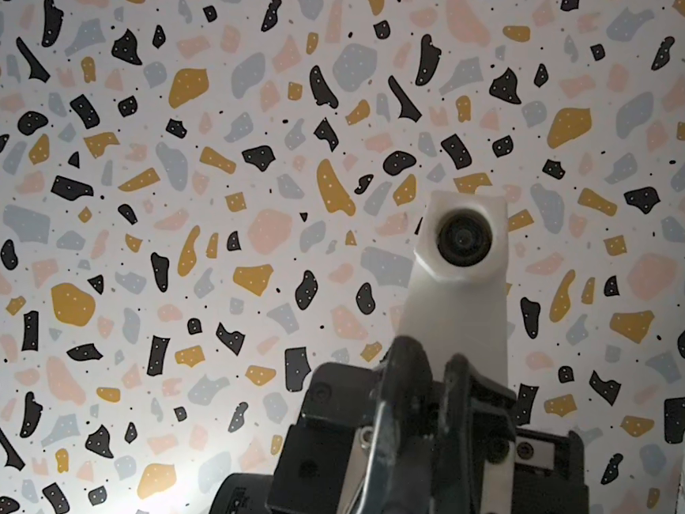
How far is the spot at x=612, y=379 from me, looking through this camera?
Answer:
approx. 652 millimetres
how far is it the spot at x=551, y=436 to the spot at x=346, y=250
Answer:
approx. 547 millimetres
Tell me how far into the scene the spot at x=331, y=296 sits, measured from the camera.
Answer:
approx. 716 millimetres
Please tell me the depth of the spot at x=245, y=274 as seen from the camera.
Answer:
approx. 735 millimetres
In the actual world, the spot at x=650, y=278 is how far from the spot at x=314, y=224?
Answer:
approx. 442 millimetres
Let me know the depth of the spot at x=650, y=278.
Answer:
approx. 640 millimetres
